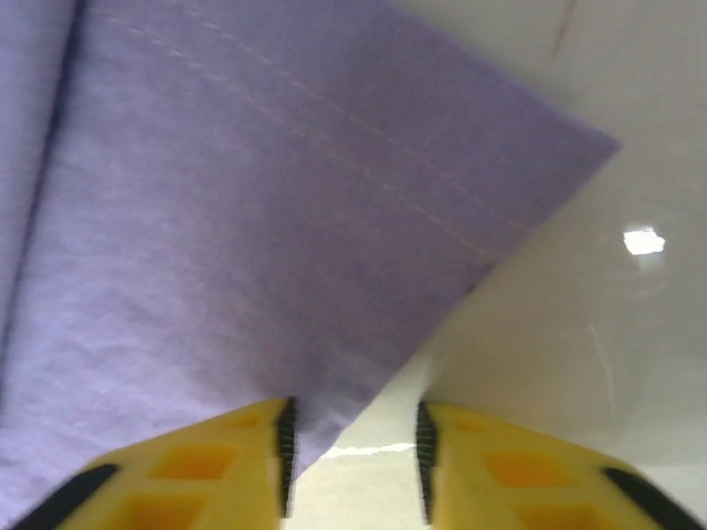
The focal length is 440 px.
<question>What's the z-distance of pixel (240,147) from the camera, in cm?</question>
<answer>7.5 cm</answer>
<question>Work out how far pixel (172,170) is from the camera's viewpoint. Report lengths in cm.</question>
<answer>8.0 cm</answer>
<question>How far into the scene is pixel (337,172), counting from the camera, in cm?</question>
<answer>7.4 cm</answer>
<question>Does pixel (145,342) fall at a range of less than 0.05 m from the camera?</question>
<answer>no</answer>
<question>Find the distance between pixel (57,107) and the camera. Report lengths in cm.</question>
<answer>7.9 cm</answer>
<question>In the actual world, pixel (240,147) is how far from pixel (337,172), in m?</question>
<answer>0.018 m</answer>
